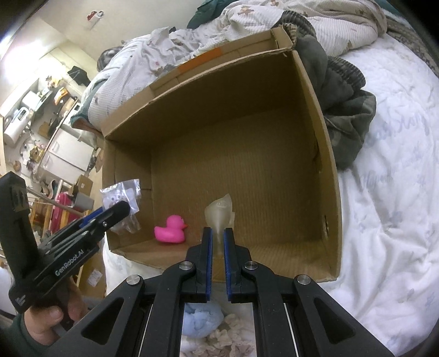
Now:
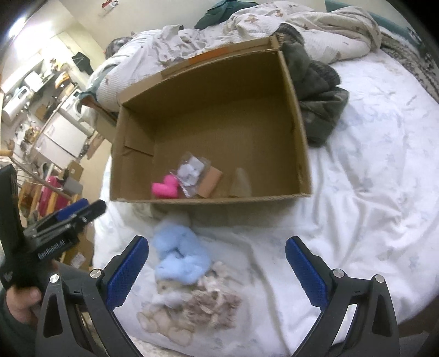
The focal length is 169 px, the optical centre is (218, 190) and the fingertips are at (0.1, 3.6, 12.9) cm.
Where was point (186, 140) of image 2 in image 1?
[188, 170]
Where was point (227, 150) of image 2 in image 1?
[236, 184]
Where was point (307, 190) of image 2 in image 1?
[335, 264]
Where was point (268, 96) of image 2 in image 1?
[278, 109]
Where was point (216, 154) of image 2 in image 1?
[223, 189]
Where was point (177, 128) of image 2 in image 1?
[175, 155]
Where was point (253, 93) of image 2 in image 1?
[261, 107]
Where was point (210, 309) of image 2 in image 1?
out of view
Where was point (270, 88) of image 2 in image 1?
[282, 99]
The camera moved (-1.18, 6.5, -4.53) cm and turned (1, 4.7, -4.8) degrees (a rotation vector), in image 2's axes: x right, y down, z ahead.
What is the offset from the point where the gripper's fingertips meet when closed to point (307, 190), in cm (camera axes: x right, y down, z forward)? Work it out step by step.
Match in image 1: (335, 264)
Lens distortion: too large to triangulate
Depth by eye ≈ 14.1 cm
Right of the camera ≈ 8.3 cm
Down from the camera ≈ 0.0 cm
From the fingertips = (right, down, depth) − fingertips = (8.3, 0.0, 14.1) − (0.1, 3.6, 12.9) = (8.2, -3.6, 1.2) cm
Between the fingers? no
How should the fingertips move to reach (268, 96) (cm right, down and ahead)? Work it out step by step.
Match in image 1: (278, 109)
Lens distortion: too large to triangulate
Depth by eye ≈ 25.2 cm
Right of the camera ≈ 8.7 cm
Down from the camera ≈ -16.3 cm
From the fingertips = (right, down, depth) − fingertips = (8.7, -16.3, 25.2) − (0.1, 3.6, 12.9) = (8.6, -19.9, 12.3) cm
Between the fingers? no
